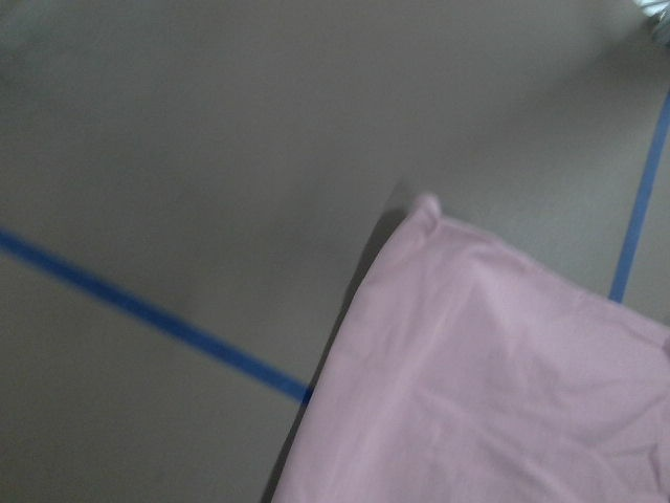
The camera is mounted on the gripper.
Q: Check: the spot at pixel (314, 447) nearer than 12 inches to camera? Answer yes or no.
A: Yes
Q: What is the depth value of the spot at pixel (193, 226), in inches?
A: 10.0
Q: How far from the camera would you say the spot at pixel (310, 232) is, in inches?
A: 10.4
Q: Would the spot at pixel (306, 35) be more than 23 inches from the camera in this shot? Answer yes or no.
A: No
